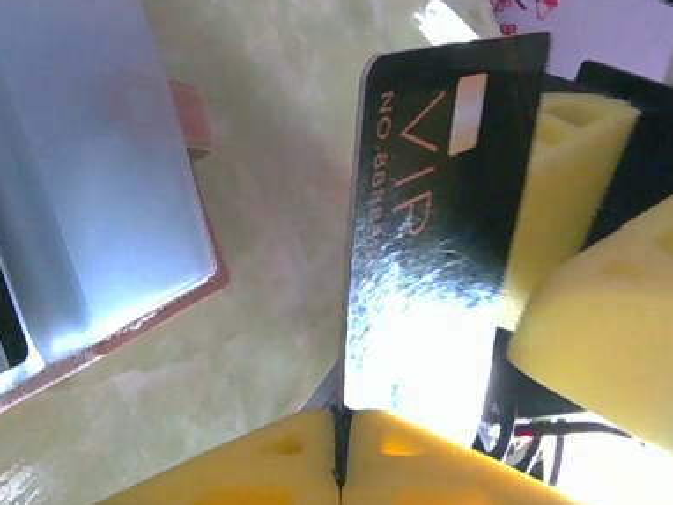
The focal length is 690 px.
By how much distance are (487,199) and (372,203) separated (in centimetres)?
2.6

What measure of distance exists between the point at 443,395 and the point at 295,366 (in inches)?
5.81

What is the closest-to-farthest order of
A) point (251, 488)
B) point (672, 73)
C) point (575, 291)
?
point (251, 488) < point (575, 291) < point (672, 73)

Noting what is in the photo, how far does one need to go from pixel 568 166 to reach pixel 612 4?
0.528 meters

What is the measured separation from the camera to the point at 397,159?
3.31 inches

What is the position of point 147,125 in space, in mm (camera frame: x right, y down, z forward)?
(-56, -37, 201)

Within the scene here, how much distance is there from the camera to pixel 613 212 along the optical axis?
160 millimetres

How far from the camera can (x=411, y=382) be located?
11.2 cm

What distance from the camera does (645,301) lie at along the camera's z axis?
0.099 m

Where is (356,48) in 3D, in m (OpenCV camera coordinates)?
(0.011, -0.107, 0.355)

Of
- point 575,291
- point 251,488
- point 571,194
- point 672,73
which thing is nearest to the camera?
point 251,488

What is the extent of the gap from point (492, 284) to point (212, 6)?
0.626 feet

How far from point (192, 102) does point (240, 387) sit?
98 mm

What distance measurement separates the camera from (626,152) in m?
0.151

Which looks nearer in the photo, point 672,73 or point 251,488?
point 251,488

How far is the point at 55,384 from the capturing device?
18.0 centimetres

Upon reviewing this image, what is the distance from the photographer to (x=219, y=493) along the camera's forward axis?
73 millimetres

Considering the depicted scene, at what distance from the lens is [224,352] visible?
0.234 m

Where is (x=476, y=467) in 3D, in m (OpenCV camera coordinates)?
(0.015, 0.023, 0.076)

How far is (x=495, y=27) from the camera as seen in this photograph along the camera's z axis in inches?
22.95

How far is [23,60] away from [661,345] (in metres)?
0.157

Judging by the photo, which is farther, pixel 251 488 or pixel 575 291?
pixel 575 291

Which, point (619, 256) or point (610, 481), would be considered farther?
point (610, 481)
